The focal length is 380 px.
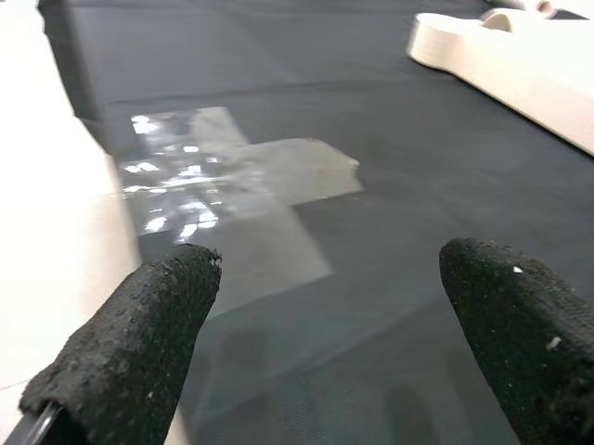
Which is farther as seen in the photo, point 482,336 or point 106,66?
point 106,66

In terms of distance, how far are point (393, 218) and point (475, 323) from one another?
14.9 cm

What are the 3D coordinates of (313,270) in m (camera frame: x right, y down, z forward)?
(0.007, 0.024, 0.193)

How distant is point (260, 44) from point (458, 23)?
0.723 ft

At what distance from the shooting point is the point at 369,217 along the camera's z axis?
22.7 cm

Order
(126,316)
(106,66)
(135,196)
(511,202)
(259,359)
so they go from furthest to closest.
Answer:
(106,66) > (511,202) > (135,196) > (259,359) > (126,316)

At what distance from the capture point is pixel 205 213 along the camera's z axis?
208 millimetres

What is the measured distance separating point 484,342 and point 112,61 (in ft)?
1.24

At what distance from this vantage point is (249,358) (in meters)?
0.15

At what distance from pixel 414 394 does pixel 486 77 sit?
1.161 feet

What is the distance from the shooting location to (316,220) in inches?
8.62

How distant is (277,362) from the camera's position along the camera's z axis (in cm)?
15.5

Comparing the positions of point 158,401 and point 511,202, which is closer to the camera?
point 158,401

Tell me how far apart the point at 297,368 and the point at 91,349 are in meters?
0.11

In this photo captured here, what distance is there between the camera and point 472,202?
0.832 ft

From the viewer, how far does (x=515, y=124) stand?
1.183 feet

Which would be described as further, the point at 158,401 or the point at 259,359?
the point at 259,359

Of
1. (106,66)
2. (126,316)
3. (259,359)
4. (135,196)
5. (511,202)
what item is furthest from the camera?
(106,66)

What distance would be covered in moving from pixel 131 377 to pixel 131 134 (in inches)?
9.10

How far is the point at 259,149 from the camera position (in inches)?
10.26

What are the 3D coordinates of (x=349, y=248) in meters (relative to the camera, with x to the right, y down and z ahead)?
(0.027, 0.014, 0.208)

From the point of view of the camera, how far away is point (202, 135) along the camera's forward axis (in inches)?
10.41

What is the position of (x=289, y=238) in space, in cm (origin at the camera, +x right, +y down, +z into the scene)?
(-0.6, 0.8, 20.6)
